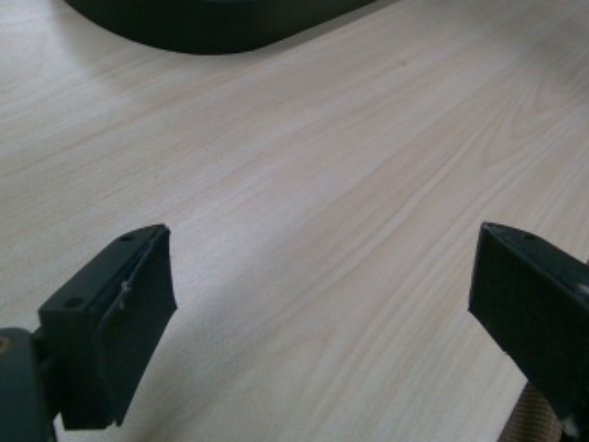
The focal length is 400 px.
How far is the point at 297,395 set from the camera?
0.446ft

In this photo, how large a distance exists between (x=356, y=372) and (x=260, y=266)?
0.053 metres

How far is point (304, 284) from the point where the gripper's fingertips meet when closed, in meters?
0.047

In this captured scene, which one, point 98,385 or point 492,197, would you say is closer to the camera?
point 98,385

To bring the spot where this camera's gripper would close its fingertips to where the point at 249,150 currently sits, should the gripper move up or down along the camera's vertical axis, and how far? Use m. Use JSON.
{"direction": "up", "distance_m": 0.040}

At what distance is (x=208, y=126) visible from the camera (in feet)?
0.597

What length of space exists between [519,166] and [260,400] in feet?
0.649

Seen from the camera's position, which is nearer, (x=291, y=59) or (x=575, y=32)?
(x=291, y=59)

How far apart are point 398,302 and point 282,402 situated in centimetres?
6.3

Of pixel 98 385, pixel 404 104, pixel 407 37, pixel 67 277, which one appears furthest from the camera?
pixel 407 37

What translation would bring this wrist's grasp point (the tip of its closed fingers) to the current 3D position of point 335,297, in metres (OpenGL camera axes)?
(0.010, -0.023, -0.045)

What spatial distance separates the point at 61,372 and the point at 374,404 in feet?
0.360

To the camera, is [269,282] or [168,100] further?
[168,100]

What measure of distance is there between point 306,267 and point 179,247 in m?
0.050

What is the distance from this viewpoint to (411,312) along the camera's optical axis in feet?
0.542

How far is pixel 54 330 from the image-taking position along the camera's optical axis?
0.207ft

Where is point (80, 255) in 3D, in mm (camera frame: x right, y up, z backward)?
(-75, -12, -137)

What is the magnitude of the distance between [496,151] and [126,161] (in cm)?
20.1

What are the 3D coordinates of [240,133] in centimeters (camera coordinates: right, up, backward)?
(-2.5, 4.1, -18.5)

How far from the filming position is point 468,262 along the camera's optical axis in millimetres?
187

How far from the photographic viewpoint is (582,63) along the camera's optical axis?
1.078ft

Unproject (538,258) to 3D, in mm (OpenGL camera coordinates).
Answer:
(49, -8, -81)

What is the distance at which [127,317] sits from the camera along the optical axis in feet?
0.247

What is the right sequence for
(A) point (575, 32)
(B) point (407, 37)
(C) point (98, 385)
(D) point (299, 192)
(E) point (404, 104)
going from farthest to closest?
(A) point (575, 32) > (B) point (407, 37) > (E) point (404, 104) > (D) point (299, 192) > (C) point (98, 385)

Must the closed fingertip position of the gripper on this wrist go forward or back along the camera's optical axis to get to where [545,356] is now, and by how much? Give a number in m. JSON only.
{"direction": "back", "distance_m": 0.037}

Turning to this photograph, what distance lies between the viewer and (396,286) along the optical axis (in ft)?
0.555

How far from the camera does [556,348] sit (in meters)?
0.073
